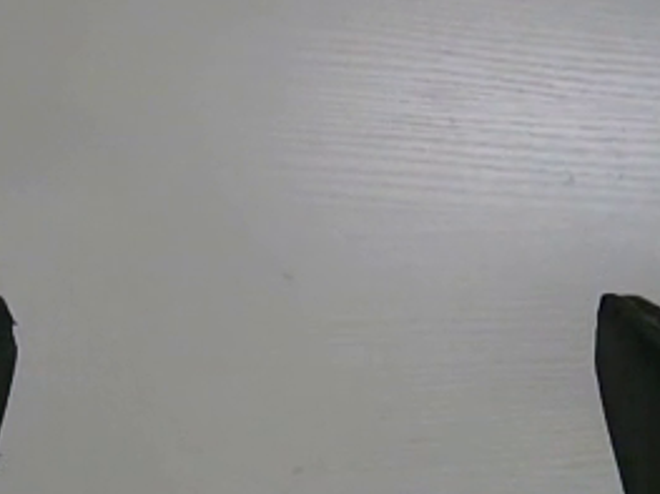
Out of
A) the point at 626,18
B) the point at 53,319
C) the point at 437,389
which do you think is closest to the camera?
the point at 53,319

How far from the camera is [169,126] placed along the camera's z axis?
375 millimetres

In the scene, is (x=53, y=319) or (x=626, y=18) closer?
(x=53, y=319)

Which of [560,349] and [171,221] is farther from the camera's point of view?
[560,349]

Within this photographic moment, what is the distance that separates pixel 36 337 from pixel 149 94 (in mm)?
100

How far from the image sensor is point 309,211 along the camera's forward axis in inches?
15.05

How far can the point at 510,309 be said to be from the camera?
15.51 inches

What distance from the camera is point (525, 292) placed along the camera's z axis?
396 millimetres

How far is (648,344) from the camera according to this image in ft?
0.415

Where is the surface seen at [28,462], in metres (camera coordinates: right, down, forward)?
(-0.107, 0.077, 0.353)

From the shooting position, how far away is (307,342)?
377 millimetres

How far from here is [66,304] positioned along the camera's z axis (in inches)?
14.20

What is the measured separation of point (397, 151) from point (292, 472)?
131mm

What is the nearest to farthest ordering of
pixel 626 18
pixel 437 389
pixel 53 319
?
pixel 53 319 < pixel 437 389 < pixel 626 18

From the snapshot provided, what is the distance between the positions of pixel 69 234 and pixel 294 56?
0.365 ft

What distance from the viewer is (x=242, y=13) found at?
38.5 cm

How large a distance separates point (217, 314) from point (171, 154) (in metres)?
0.063

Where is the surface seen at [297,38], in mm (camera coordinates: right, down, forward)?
(-13, -83, 389)

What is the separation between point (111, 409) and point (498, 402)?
0.148m

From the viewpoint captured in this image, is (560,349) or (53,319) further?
(560,349)

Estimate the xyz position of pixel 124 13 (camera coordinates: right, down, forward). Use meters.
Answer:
(-0.079, -0.090, 0.376)

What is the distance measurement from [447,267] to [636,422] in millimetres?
258

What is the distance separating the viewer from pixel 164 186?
14.65 inches
